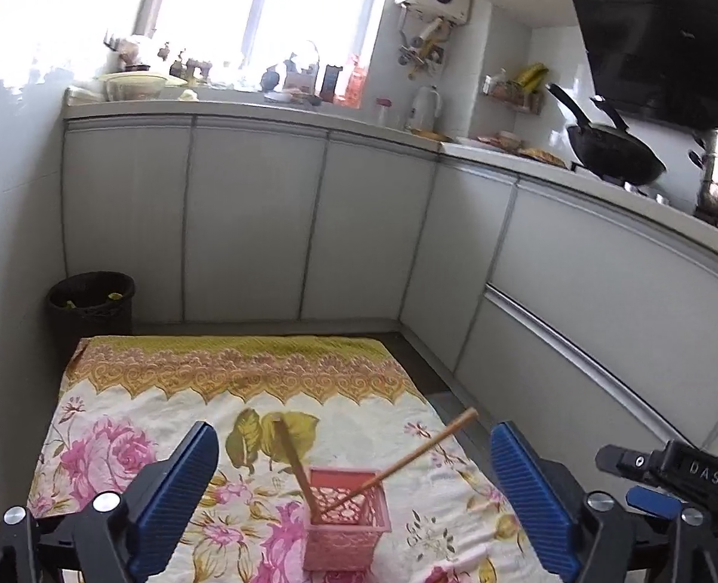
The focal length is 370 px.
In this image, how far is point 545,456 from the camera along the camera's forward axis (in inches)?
30.44

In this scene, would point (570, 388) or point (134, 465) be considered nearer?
point (134, 465)

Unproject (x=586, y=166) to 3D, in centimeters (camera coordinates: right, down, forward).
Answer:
(67.6, -39.1, 90.5)

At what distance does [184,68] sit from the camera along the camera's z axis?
1.23 m

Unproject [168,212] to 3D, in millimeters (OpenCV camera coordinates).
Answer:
(-553, -240, 958)

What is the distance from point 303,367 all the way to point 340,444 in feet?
0.61

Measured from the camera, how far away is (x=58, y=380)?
73.7 cm

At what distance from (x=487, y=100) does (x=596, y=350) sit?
4.053 ft

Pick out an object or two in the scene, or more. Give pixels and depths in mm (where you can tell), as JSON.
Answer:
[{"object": "floral cloth", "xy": [166, 416], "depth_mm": 451}, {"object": "wok", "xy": [614, 153], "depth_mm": 773}, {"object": "black waste bin", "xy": [91, 302]}, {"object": "pink lattice holder", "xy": [346, 520]}]

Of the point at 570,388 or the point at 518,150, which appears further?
the point at 518,150

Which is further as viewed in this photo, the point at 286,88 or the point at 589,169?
the point at 286,88

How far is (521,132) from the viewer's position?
1494 mm

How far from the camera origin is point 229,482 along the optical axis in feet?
1.27

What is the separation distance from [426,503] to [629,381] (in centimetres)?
51.4

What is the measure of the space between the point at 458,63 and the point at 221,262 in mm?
1412

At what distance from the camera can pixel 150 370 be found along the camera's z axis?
524 millimetres

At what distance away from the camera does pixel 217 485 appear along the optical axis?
0.38m

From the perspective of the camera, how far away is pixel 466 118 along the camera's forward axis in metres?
1.47
